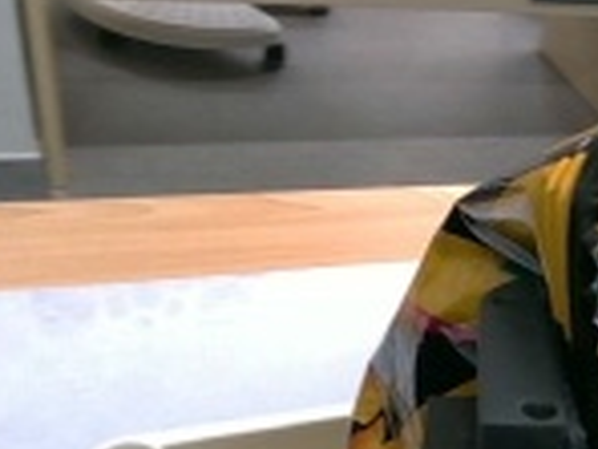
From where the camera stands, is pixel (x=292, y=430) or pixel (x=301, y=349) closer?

pixel (x=292, y=430)

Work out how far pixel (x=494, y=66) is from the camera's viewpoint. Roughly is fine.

2.1 metres

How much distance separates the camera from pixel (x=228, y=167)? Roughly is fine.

1.6 metres

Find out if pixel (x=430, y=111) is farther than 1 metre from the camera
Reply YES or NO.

YES

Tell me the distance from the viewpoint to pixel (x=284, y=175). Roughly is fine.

1.6 metres

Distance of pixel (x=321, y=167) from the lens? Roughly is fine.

1.6 metres

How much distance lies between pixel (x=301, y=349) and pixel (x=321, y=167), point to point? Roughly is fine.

1.3 metres

